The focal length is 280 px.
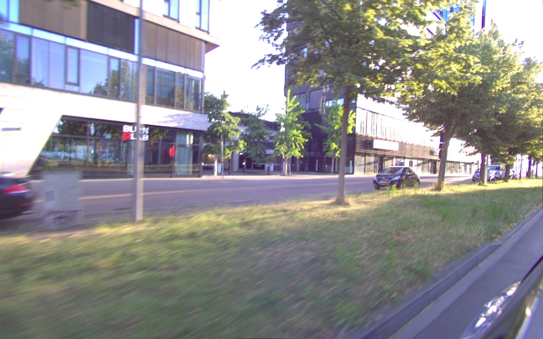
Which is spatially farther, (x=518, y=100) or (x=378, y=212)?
(x=518, y=100)

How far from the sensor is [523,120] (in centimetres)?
1909

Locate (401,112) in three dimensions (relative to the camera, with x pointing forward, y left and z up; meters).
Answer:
(18.61, -8.84, 3.47)

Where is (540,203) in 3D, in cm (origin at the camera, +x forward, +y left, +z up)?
(1139, -1108, -146)

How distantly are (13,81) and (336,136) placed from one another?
27.6m

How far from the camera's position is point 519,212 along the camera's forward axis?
8.47 metres

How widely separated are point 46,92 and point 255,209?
549 inches

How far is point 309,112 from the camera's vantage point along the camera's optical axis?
3937 centimetres

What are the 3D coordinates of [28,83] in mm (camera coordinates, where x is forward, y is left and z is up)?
(14246, 12154, 4031)

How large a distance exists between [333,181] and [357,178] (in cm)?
601

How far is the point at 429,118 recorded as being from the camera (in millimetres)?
15677

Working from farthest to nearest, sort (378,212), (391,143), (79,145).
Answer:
(391,143) → (79,145) → (378,212)

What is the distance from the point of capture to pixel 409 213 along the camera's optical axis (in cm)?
788

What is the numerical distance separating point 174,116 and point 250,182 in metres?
6.77

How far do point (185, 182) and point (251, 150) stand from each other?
14995 mm

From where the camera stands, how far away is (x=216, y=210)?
24.6ft

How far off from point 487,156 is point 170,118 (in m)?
24.4

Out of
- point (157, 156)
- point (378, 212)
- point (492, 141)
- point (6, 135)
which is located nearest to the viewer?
point (378, 212)

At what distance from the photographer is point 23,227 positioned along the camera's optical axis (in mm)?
5764

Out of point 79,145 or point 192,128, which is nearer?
point 79,145

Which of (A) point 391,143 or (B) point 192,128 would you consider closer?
(B) point 192,128

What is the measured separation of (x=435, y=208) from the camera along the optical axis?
8.60 meters

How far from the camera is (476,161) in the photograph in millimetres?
67201
